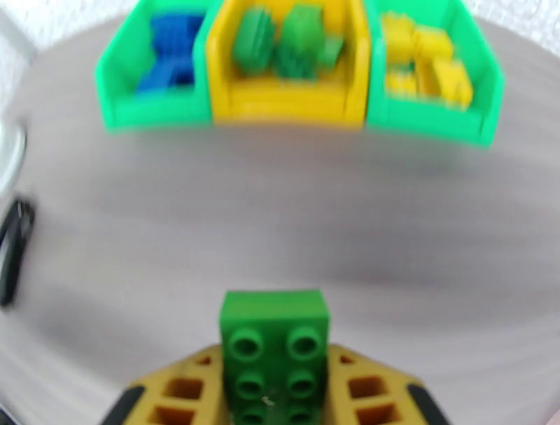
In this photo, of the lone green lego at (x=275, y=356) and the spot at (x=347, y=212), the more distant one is the spot at (x=347, y=212).
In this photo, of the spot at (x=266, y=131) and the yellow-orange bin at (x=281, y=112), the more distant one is the spot at (x=266, y=131).
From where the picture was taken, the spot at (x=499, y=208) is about 20.7 cm away.
